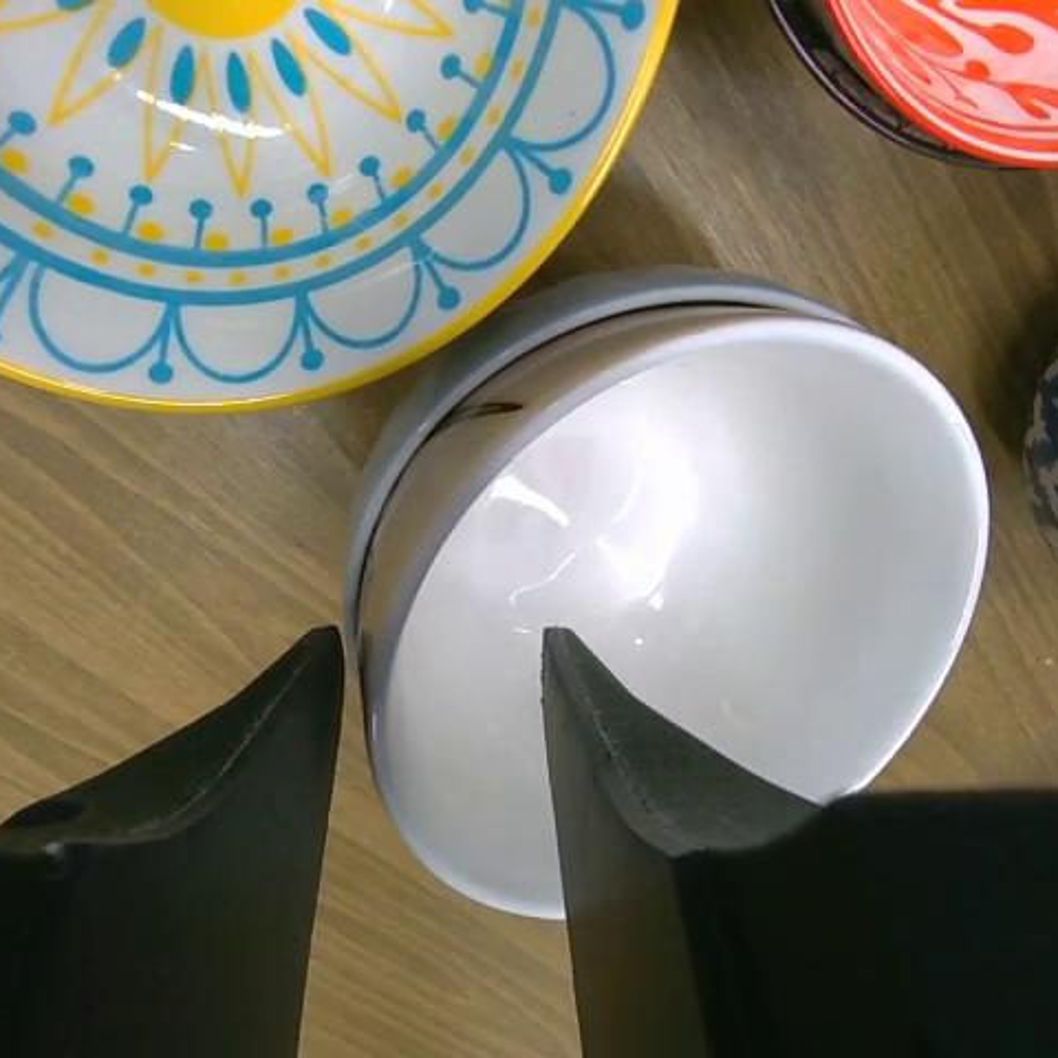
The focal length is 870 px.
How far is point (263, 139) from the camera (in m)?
0.143
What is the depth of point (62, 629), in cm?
22.1
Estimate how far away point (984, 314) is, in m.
0.215
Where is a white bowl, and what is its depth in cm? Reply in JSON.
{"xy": [713, 552], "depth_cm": 19.3}
